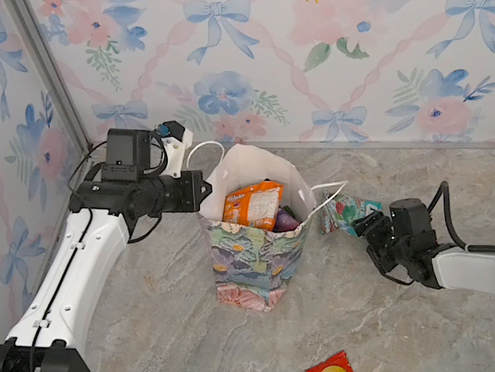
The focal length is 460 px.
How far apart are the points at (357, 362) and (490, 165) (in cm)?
65.1
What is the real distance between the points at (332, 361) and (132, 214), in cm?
50.4
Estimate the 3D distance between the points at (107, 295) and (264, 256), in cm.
38.6
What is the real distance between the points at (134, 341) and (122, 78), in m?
0.611
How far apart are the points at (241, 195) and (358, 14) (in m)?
0.472
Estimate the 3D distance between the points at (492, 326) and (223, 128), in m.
0.792
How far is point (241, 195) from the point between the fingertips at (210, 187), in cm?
9.3
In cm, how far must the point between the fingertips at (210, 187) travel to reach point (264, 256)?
15.8
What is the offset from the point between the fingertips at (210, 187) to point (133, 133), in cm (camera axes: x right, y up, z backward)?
-7.6, 7.3, 19.7
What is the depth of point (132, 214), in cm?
58.8
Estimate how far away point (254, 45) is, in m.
1.048
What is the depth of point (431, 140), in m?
1.269
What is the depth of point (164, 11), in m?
0.977
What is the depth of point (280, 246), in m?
0.775
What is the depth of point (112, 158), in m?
0.627
